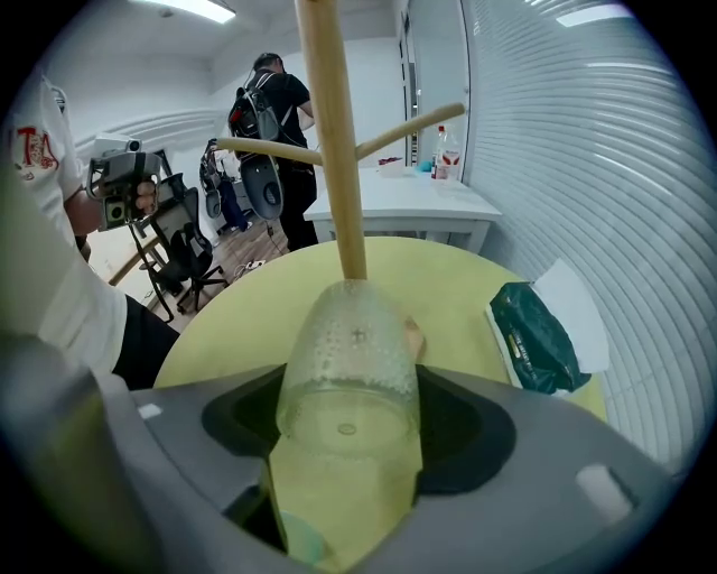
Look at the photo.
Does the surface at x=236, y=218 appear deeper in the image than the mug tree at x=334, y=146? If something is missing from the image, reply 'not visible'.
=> yes
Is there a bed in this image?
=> no
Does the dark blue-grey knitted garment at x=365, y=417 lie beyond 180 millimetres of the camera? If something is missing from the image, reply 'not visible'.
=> not visible
